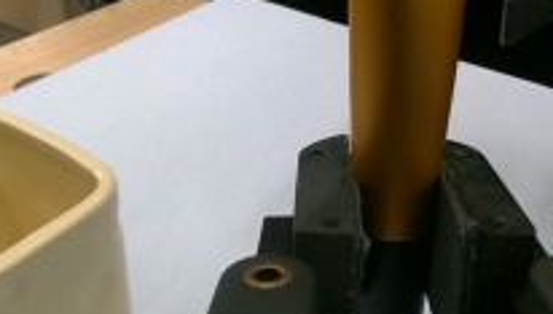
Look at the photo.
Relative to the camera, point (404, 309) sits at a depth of 10 centimeters.
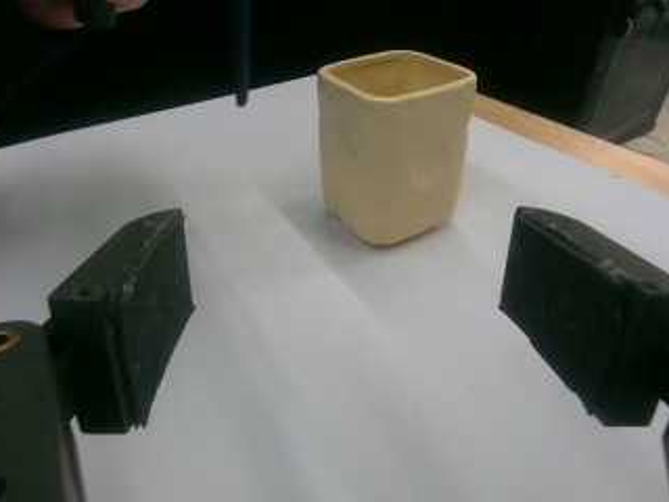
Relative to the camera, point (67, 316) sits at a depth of 7 centimeters.
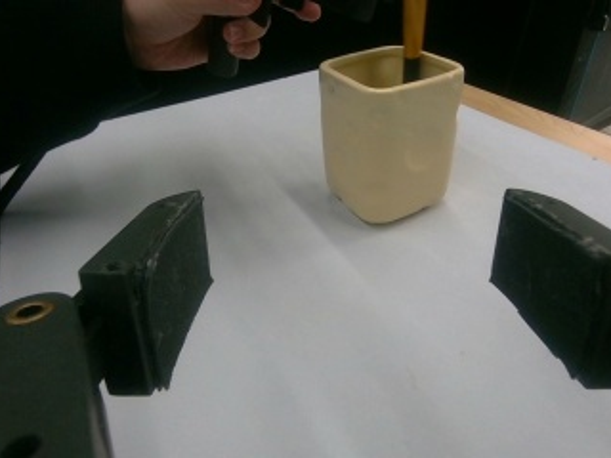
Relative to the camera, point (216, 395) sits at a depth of 22 centimeters.
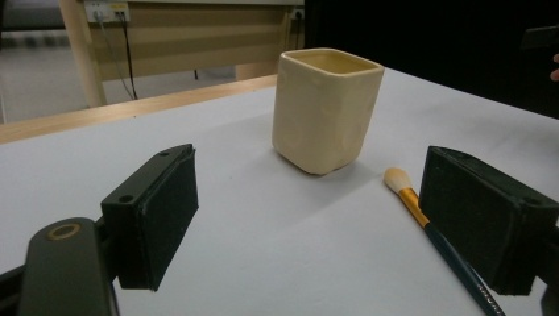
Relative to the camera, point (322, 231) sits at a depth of 24 centimeters.
